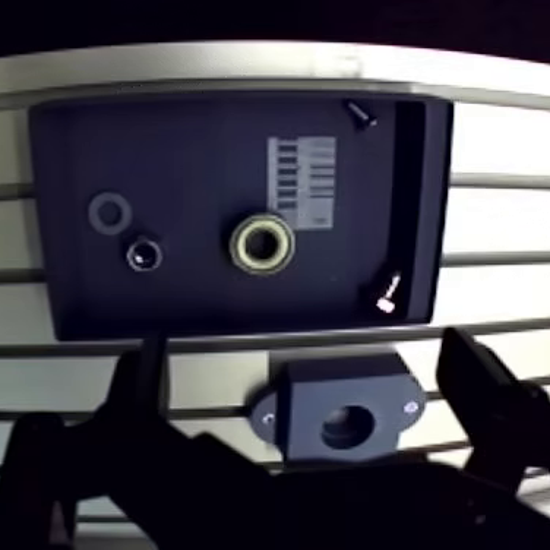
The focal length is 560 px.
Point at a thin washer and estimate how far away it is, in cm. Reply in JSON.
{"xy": [110, 211], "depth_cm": 29.2}
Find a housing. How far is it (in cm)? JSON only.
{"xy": [340, 413], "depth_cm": 35.9}
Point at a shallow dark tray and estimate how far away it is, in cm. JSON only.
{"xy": [176, 148], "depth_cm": 28.1}
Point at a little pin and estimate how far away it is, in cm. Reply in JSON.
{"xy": [386, 297], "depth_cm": 30.3}
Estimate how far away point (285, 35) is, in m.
0.268
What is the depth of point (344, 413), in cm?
35.8
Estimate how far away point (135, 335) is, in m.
0.298
